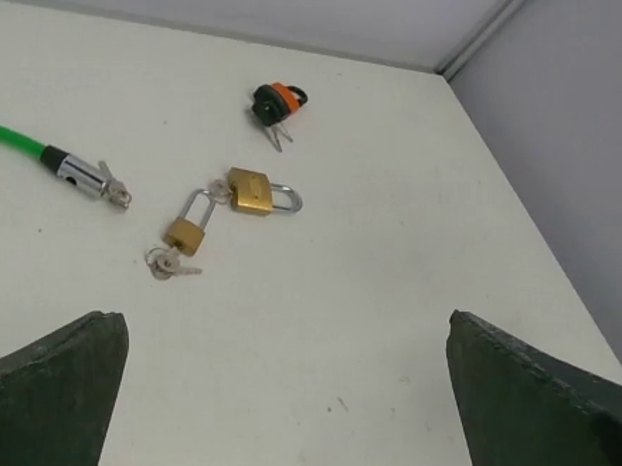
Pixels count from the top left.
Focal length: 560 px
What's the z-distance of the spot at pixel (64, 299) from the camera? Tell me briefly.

Around 410 mm.

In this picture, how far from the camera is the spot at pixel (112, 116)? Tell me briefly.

Approximately 533 mm.

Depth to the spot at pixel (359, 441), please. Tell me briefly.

That's 483 mm.

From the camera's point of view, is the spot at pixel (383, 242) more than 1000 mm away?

no

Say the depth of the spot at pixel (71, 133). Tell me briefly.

Somewhere near 497 mm.

